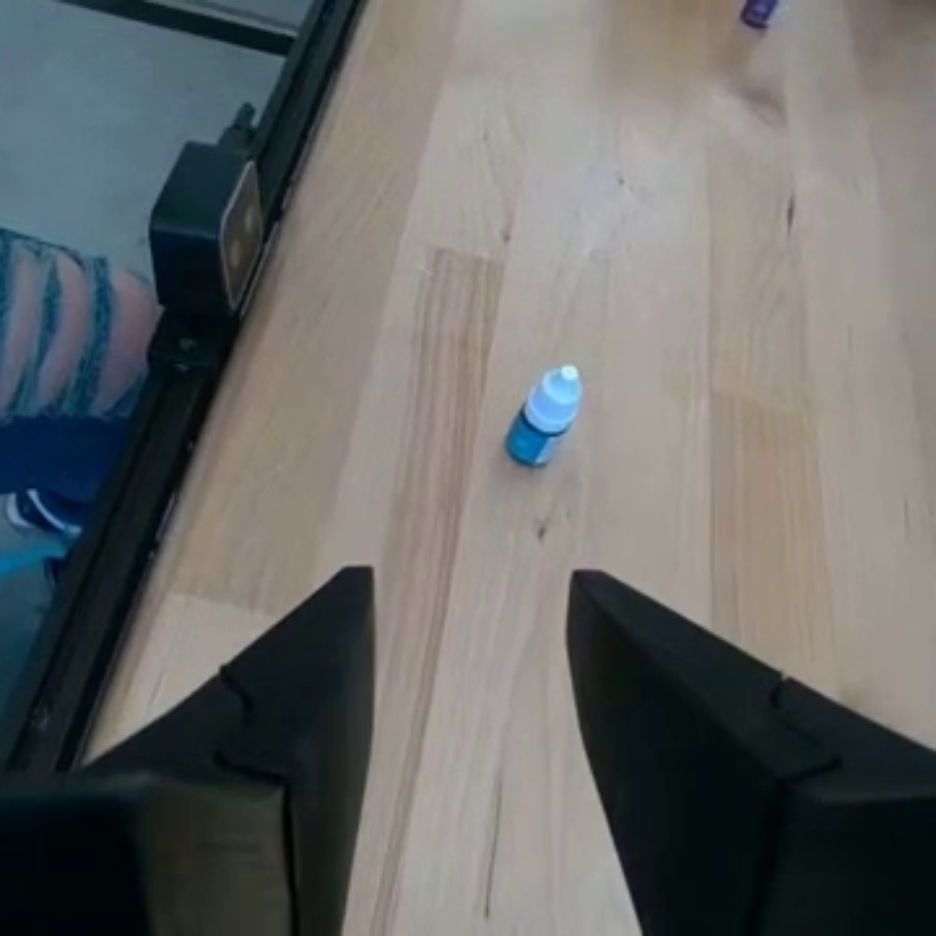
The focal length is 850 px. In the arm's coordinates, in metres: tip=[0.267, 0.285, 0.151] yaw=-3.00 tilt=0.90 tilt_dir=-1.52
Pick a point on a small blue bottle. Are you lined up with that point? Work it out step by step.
Small blue bottle: pixel (544, 414)
Where the gripper would land if lowered straight down: (374, 810)
Offset right in the picture ≈ 0.053 m
Offset up in the picture ≈ 0.126 m
Picture right, in the arm's axes = (cos(yaw), sin(yaw)) = (cos(-3.00), sin(-3.00)) = (-0.990, -0.141)
Picture up, in the arm's axes = (-sin(yaw), cos(yaw)) = (0.141, -0.990)
Move = offset right × picture right + offset up × picture up = 0.053 × (-0.990, -0.141) + 0.126 × (0.141, -0.990) = (-0.035, -0.132) m
Goal = tip + move = (0.267, 0.285) + (-0.035, -0.132) = (0.232, 0.153) m
Distance to move = √((-0.035)² + (-0.132)²) = 0.137 m
Lined up (within 0.02 m)? 0.137 ≥ 0.02, so no
